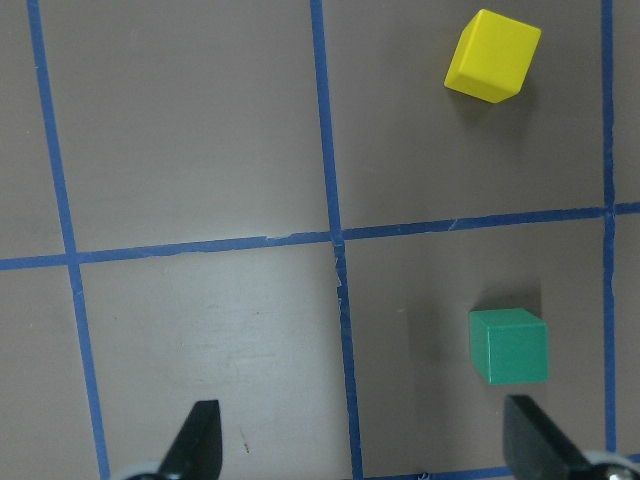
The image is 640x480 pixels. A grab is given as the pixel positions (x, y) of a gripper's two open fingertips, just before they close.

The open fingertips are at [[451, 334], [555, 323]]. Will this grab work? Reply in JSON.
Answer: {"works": true}

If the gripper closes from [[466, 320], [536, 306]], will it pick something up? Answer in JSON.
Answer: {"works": true}

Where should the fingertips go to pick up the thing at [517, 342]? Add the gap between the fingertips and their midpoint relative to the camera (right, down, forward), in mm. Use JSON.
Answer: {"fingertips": [[498, 297], [508, 385]], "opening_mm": 80, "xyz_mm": [156, 87, 401]}

